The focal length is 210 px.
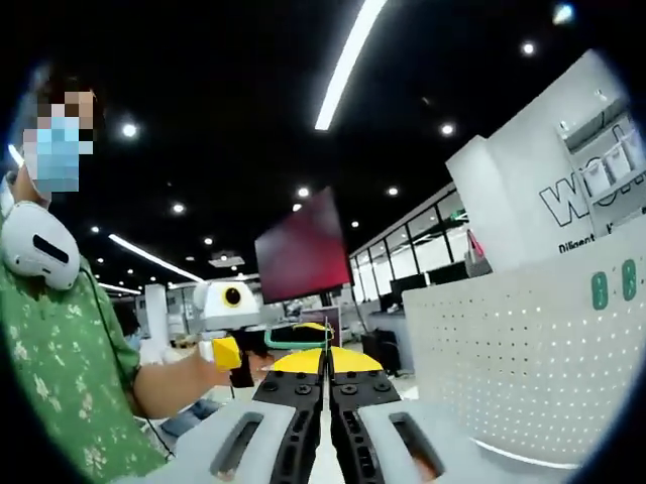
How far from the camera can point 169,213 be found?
2.889 metres

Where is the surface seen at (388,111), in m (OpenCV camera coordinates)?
(0.751, -1.685, 2.125)

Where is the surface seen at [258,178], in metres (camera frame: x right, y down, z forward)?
(-0.980, -1.030, 2.882)

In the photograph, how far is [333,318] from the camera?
32.45 inches

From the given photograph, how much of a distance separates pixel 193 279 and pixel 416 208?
666.0 centimetres

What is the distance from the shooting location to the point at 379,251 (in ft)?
19.748

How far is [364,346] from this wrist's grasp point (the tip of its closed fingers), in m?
2.811

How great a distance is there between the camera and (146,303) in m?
4.834

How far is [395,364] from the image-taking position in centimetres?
226.0

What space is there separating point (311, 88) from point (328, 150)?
107.0 centimetres

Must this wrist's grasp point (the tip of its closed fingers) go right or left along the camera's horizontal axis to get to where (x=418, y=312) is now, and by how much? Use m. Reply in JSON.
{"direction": "right", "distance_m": 0.198}

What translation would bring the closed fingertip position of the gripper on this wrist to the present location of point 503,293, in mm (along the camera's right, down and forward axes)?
(247, 9, 100)

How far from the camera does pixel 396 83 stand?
170.0 centimetres

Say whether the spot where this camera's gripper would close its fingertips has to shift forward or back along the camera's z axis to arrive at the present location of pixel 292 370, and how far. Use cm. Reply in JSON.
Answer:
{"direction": "back", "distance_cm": 4.8}

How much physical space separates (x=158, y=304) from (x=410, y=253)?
7.616 m

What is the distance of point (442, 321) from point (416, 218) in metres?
4.442

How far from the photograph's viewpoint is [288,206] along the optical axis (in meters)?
3.818

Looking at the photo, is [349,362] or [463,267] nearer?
[349,362]

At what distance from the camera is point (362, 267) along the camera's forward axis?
6897 mm

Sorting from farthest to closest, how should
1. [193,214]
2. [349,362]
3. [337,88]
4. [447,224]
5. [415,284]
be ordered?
[447,224], [193,214], [415,284], [337,88], [349,362]

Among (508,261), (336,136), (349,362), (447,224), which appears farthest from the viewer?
(447,224)

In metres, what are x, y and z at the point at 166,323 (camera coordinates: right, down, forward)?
(-5.183, 2.381, 5.173)

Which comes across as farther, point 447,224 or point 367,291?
point 367,291

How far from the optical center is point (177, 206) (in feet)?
9.156

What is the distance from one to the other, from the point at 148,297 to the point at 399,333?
23.312 feet

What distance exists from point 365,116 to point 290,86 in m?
1.019

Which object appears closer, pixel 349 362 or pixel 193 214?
pixel 349 362
